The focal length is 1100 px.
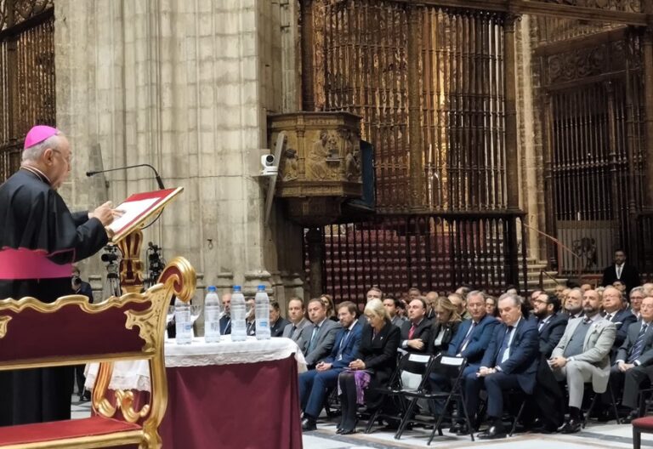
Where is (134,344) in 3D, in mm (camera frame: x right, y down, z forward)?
(-877, 550, 5016)

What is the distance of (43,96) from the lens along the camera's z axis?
17.9 metres

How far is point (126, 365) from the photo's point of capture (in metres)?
5.99

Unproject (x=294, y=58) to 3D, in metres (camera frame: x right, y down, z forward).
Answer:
(-0.46, -2.38, 15.68)

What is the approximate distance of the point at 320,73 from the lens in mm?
16359

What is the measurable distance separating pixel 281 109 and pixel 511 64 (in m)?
4.36

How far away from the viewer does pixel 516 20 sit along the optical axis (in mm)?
18891

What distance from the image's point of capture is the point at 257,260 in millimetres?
14633

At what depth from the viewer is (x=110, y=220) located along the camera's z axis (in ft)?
17.6

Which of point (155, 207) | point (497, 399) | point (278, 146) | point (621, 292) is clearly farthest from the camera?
point (278, 146)

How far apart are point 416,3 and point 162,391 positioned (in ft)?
41.9

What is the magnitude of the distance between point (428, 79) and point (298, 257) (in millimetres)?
3734

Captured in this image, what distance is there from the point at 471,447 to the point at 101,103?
28.1 ft

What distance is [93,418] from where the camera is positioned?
559cm

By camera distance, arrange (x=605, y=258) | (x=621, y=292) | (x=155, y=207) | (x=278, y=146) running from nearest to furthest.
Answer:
(x=155, y=207), (x=621, y=292), (x=278, y=146), (x=605, y=258)

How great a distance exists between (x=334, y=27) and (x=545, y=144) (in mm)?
7741

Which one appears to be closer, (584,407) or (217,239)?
(584,407)

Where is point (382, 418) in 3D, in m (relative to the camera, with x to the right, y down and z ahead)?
(0.55, 1.90, 10.75)

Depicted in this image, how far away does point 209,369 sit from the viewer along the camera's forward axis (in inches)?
259

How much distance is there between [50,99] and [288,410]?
12.2 m

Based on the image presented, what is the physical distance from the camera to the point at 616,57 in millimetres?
21344

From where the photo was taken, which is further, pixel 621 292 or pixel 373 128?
pixel 373 128
